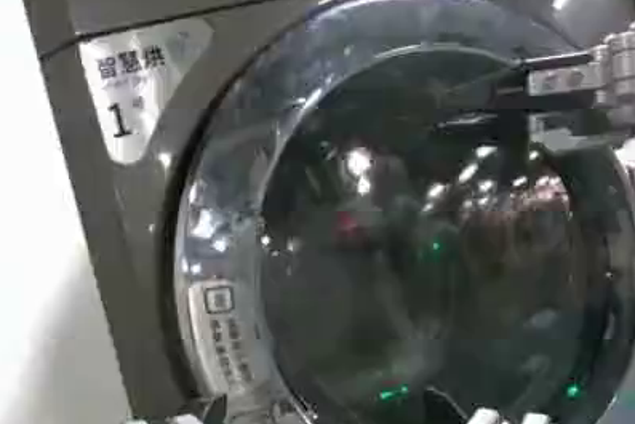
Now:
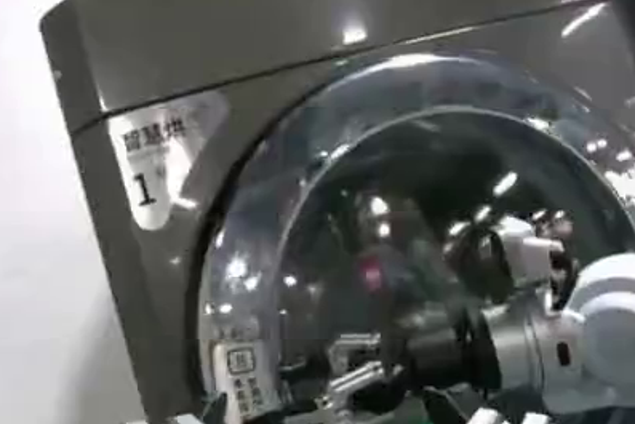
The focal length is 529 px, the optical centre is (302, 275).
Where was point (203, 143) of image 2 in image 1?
[181, 76]
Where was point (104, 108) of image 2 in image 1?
[78, 30]
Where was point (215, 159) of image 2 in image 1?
[192, 95]
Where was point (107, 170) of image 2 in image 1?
[80, 99]
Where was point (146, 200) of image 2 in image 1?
[121, 132]
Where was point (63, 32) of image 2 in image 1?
out of view
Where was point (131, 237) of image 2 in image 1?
[104, 171]
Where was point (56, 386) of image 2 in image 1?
[25, 343]
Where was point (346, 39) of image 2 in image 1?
out of view
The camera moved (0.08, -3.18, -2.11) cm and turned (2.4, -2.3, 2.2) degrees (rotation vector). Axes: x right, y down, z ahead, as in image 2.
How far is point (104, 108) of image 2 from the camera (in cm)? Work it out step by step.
In image 1: (78, 30)
Lens distortion: small
Corrected for the turn = (78, 30) rotated by (-2.4, 2.3, -2.2) degrees = (98, 68)
Parallax in y = 68 - 108 = -40 px
Pixels from centre = 68 - 275 = -207 px
Depth = (focal length · move down - pixels from centre · move ahead) / parallax = (529 · (-3.18) - (-207) · (-2.11)) / (-40) = (-1682.22 - 436.77) / (-40) = -2118.99 / (-40) = 53.0 cm
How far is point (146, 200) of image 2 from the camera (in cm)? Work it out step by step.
In image 1: (121, 132)
Lens distortion: small
Corrected for the turn = (121, 132) rotated by (-2.4, 2.3, -2.2) degrees = (141, 164)
Parallax in y = 164 - 200 = -36 px
Pixels from centre = 164 - 275 = -111 px
Depth = (focal length · move down - pixels from centre · move ahead) / parallax = (529 · (-3.18) - (-111) · (-2.11)) / (-36) = (-1682.22 - 234.21) / (-36) = -1916.43 / (-36) = 53.2 cm
